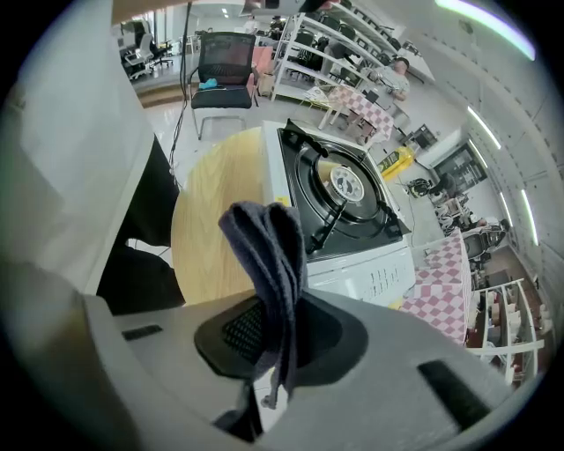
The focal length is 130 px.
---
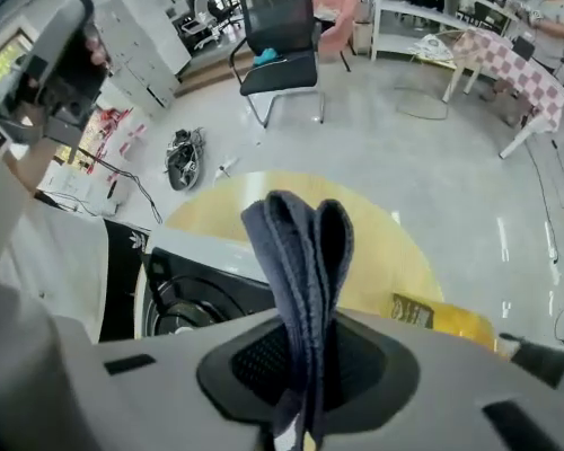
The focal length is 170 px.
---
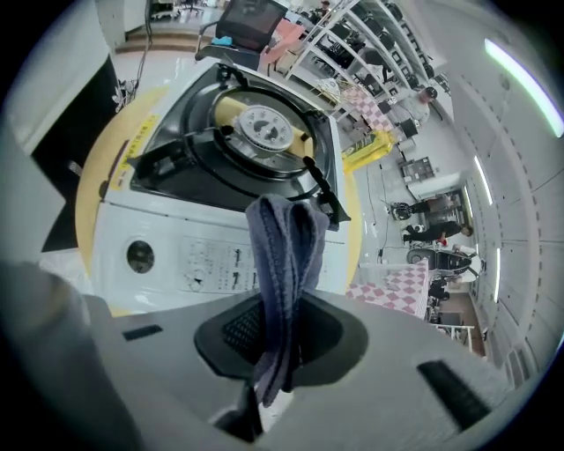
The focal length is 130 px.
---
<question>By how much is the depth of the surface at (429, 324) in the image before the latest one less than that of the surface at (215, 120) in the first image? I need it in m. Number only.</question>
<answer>1.18</answer>
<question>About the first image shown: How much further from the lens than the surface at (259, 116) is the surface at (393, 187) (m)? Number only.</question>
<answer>0.42</answer>
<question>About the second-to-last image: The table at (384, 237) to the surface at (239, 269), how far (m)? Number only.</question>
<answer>0.19</answer>
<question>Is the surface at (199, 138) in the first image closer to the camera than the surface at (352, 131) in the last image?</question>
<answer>yes</answer>
